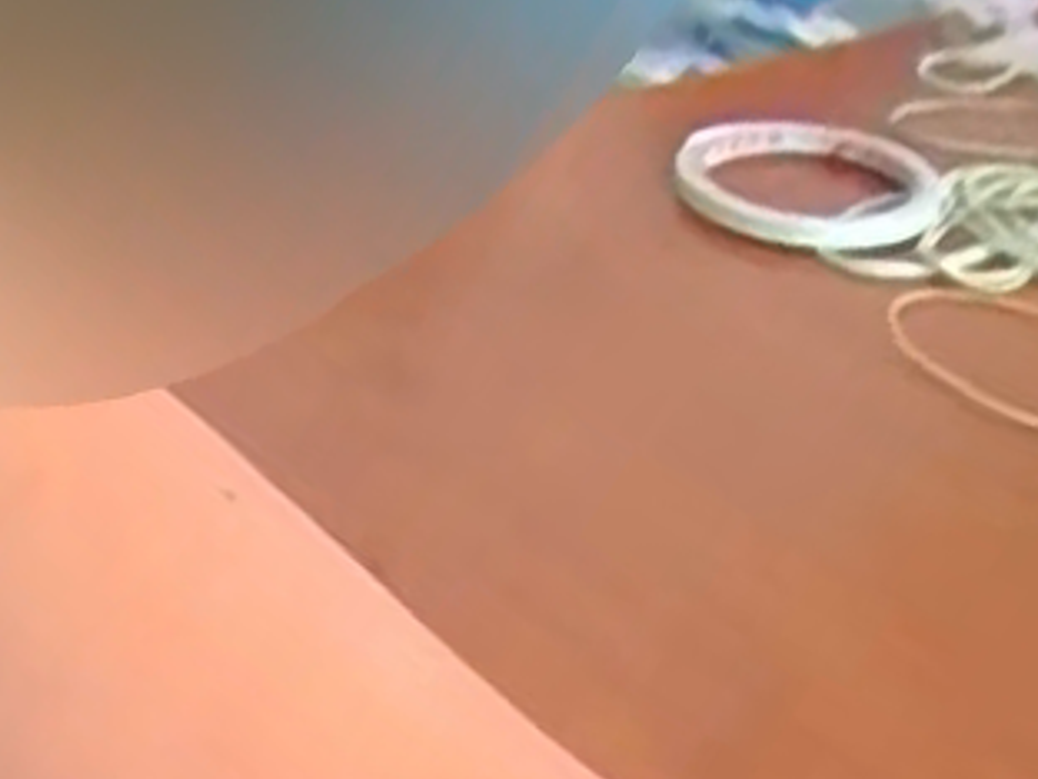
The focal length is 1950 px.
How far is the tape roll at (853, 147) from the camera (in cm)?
68.5
